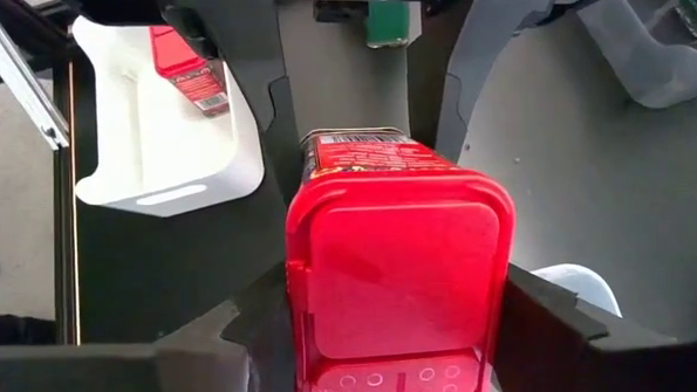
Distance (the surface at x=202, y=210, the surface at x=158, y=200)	5.7 cm.
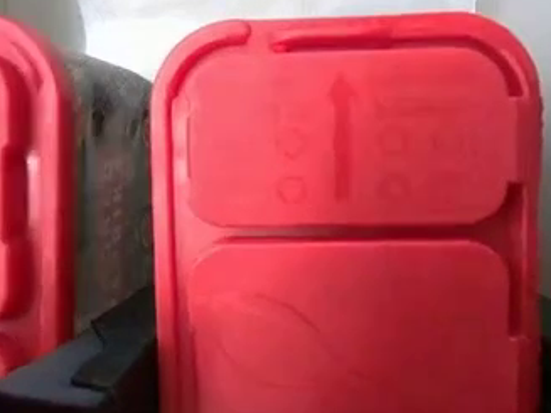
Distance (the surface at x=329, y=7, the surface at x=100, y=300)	10.3 cm.
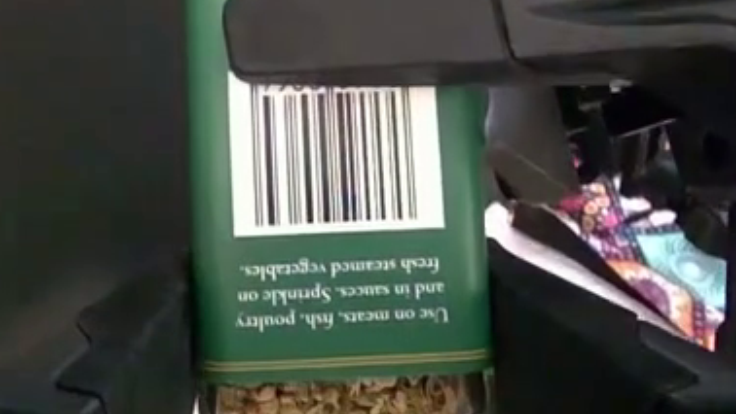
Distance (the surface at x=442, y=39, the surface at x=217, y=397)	5.7 cm.
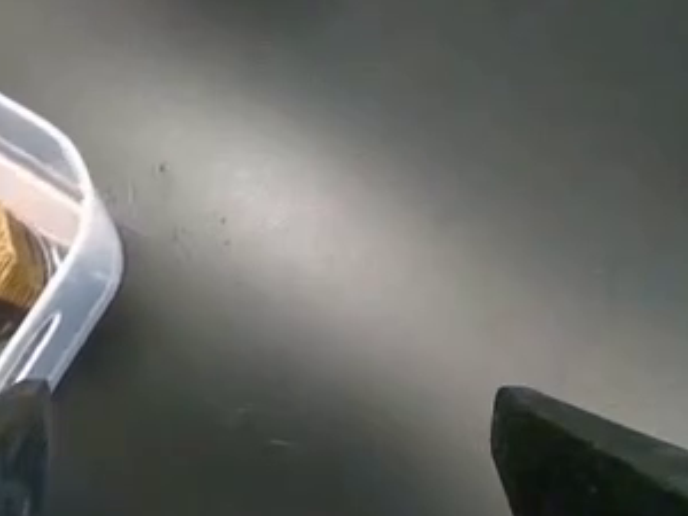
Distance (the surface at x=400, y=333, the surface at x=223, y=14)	13.2 cm.
